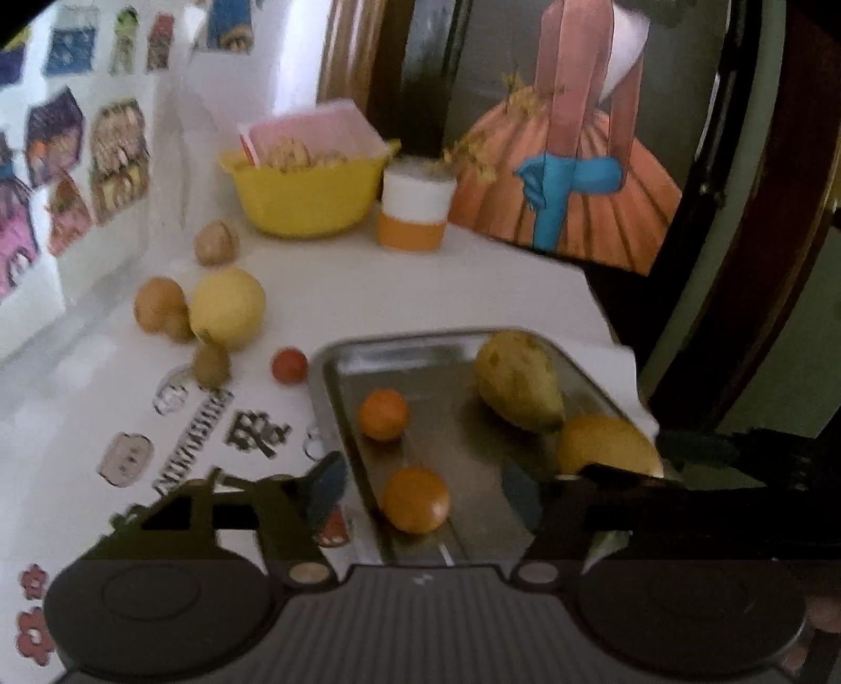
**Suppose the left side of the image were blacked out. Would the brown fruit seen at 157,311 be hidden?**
Yes.

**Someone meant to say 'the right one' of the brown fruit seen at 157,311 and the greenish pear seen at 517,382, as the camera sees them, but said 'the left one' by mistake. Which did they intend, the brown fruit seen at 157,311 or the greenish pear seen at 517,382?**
The greenish pear.

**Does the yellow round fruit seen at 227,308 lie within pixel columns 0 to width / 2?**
Yes.

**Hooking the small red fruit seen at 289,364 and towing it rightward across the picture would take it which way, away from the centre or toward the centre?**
Toward the centre.

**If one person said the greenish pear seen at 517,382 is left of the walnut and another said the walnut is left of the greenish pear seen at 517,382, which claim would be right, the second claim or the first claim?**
The second claim.

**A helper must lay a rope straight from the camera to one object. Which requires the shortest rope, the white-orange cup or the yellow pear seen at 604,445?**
The yellow pear.

